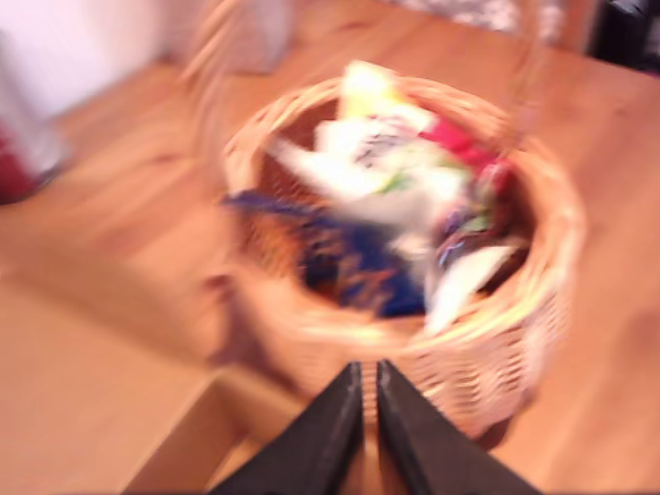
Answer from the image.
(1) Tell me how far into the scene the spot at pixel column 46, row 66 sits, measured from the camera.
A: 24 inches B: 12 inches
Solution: A
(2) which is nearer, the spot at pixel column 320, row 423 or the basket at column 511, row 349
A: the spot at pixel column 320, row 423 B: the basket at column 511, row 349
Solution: A
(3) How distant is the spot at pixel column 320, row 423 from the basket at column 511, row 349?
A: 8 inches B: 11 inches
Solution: A
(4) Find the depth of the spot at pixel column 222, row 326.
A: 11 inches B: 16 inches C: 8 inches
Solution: B
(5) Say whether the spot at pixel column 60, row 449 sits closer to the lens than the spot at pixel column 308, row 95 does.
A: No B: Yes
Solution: B
